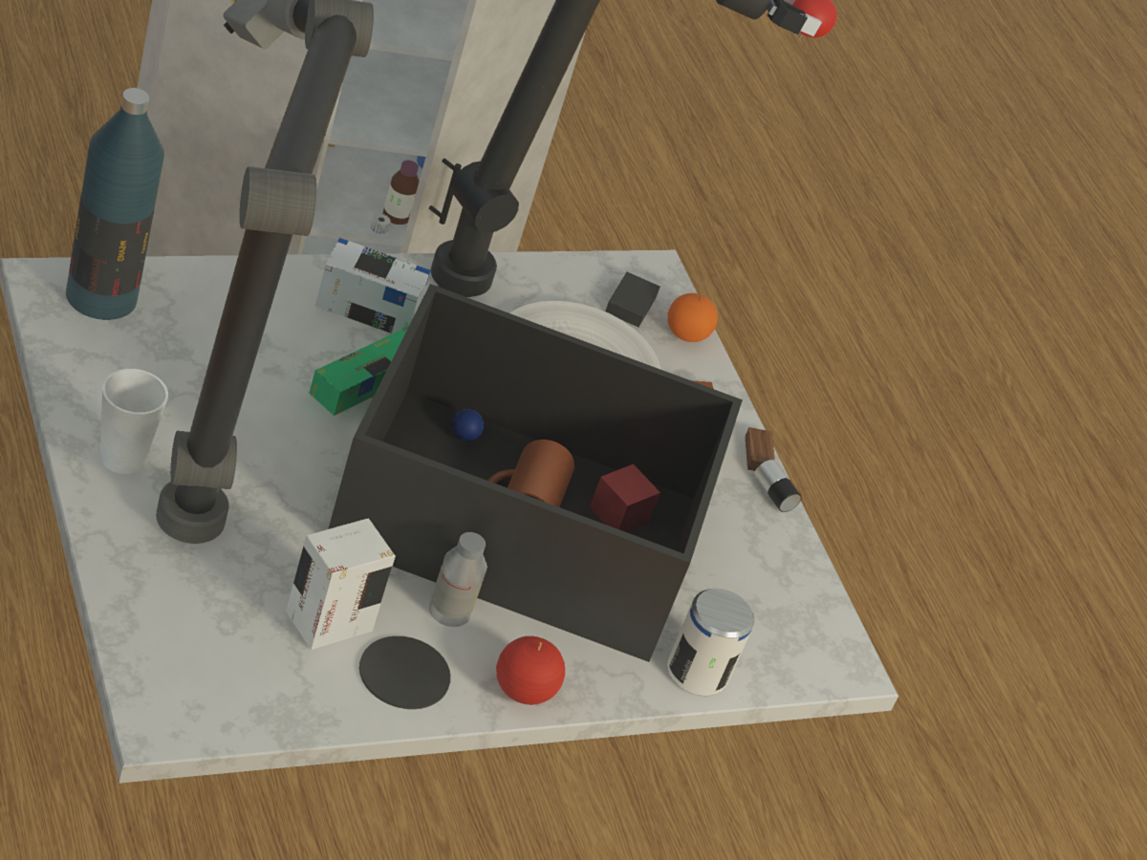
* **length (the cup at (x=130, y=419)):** 0.12 m
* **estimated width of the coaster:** 0.10 m
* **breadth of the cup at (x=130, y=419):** 0.06 m
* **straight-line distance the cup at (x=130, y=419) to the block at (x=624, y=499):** 0.59 m
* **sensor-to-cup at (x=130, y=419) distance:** 2.87 m
